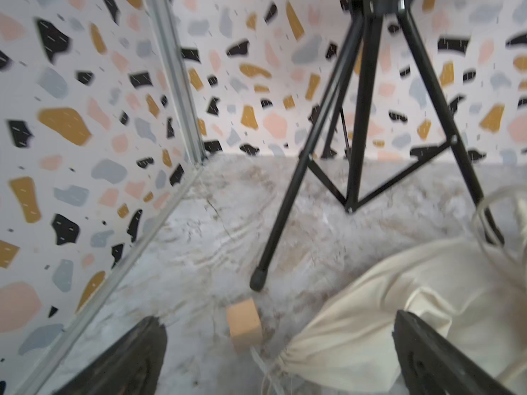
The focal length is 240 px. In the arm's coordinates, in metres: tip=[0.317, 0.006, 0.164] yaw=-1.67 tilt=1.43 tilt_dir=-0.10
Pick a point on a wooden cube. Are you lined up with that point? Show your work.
Wooden cube: pixel (242, 312)
Going straight down, the gripper lands: below the picture
Offset right in the picture ≈ -0.039 m
Offset up in the picture ≈ 0.076 m
Picture right, in the arm's axes = (cos(yaw), sin(yaw)) = (cos(-1.67), sin(-1.67)) = (-0.099, -0.995)
Picture up, in the arm's axes = (-sin(yaw), cos(yaw)) = (0.995, -0.099)
Move = offset right × picture right + offset up × picture up = -0.039 × (-0.099, -0.995) + 0.076 × (0.995, -0.099) = (0.079, 0.031) m
New position = tip + move = (0.317, 0.006) + (0.079, 0.031) = (0.396, 0.037) m
Distance to move = √(0.079² + 0.031²) = 0.085 m
Lined up (within 0.02 m)? 0.085 ≥ 0.02, so no
